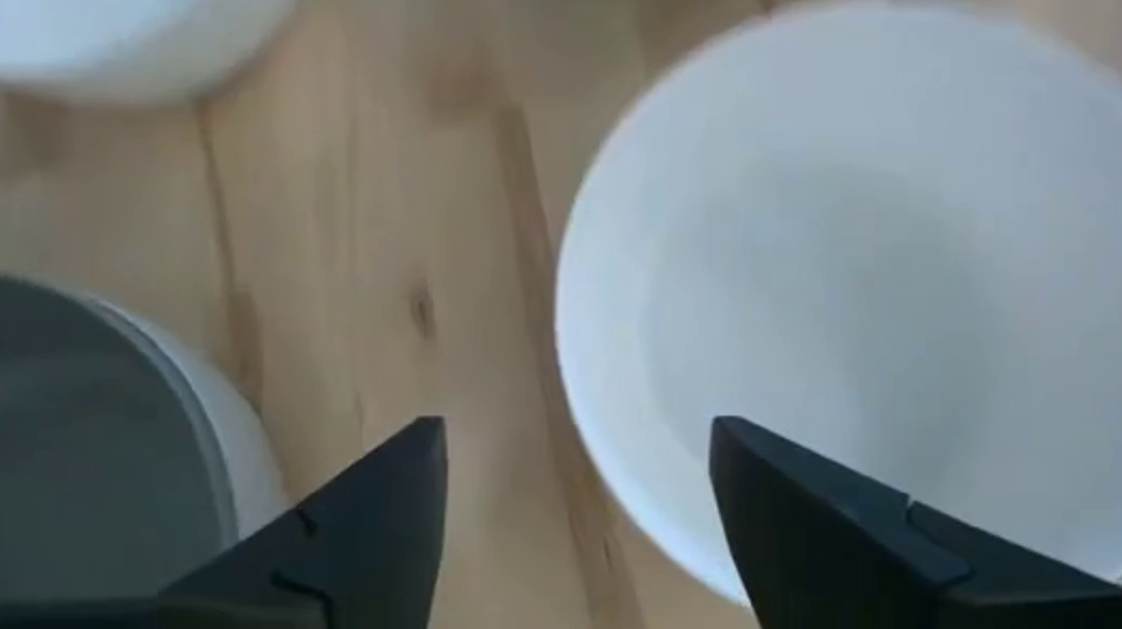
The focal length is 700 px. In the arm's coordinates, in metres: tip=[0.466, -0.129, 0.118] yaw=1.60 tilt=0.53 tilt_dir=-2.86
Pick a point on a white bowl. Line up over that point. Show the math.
White bowl: pixel (890, 254)
Spot straight below the gripper: (611, 444)
Error right in the picture ≈ 0.090 m
Error up in the picture ≈ 0.061 m
Picture right, in the arm's axes = (cos(yaw), sin(yaw)) = (cos(1.60), sin(1.60)) = (-0.029, 1.000)
Picture up, in the arm's axes = (-sin(yaw), cos(yaw)) = (-1.000, -0.029)
Move = error right · picture right + error up · picture up = 0.090 · (-0.029, 1.000) + 0.061 · (-1.000, -0.029) = (-0.064, 0.088) m
Target = tip + move = (0.466, -0.129) + (-0.064, 0.088) = (0.402, -0.041) m
Distance to move = √((-0.064)² + 0.088²) = 0.109 m
Lined up already (within 0.02 m)? 0.109 ≥ 0.02, so no
